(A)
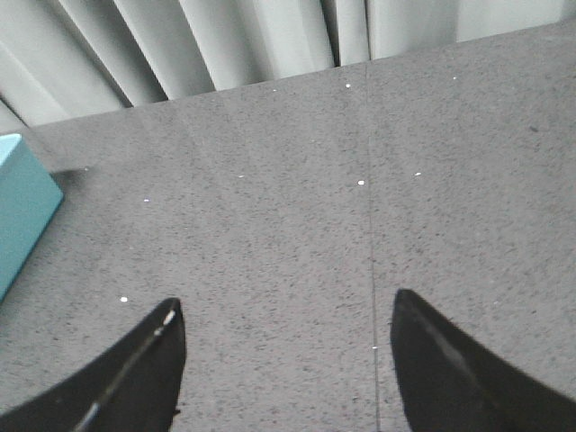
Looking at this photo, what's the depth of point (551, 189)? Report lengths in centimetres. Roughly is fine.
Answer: 41 centimeters
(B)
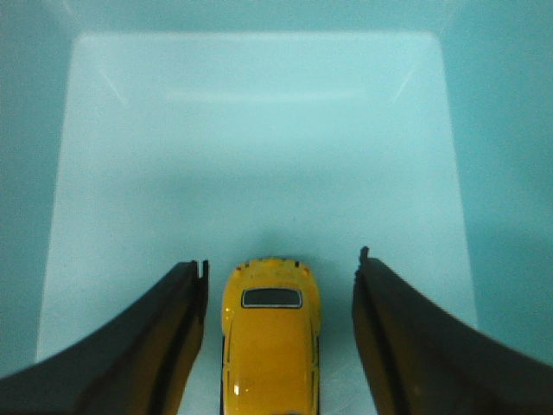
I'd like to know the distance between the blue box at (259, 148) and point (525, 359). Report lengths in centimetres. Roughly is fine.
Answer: 18 centimeters
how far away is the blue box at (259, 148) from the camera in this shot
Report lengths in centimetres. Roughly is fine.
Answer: 24 centimeters
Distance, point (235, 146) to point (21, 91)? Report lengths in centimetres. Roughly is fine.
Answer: 11 centimeters
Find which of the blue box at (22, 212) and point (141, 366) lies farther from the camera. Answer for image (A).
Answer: the blue box at (22, 212)
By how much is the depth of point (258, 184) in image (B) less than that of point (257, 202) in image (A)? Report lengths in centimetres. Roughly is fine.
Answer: 27 centimeters
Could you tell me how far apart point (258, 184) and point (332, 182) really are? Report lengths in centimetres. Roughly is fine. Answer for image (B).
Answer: 4 centimeters
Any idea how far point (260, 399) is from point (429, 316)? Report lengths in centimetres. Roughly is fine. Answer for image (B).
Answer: 9 centimeters
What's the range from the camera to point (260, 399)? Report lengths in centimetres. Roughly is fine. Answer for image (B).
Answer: 15 centimeters
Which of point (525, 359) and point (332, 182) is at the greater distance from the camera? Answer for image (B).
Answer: point (332, 182)
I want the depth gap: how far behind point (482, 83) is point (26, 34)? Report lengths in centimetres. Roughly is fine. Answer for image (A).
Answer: 11 centimeters
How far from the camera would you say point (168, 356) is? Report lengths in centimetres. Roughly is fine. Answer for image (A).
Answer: 10 centimeters
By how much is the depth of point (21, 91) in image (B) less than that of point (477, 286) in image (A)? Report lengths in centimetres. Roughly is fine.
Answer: 17 centimeters
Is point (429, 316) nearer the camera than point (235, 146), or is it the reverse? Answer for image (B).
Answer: point (429, 316)
